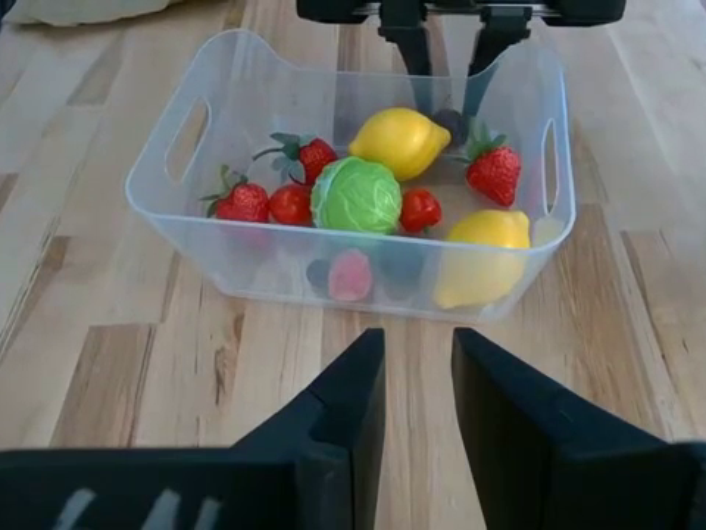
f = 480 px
From the camera, how far is the point at (125, 384)? In mm, please. Number only.
Answer:
254
Estimate the distance that separates the point at (87, 386) and the point at (63, 37). In mm, please. Number only.
Answer:
342
What's the distance between the point at (502, 146) and the point at (125, 384)? In mm, please. Number only.
Answer:
252
Which is at less depth: the point at (18, 94) or the point at (502, 146)?
Answer:
point at (502, 146)
In terms of distance to the camera, which is greater: the point at (63, 37) or the point at (87, 386)?
Answer:
point at (63, 37)
Tell which is farther away: the point at (355, 411) or the point at (68, 52).
Answer:
point at (68, 52)
Could you tell me how far apart the point at (355, 411) and the point at (18, 94) really are? In mm, please. Number only.
Answer:
452
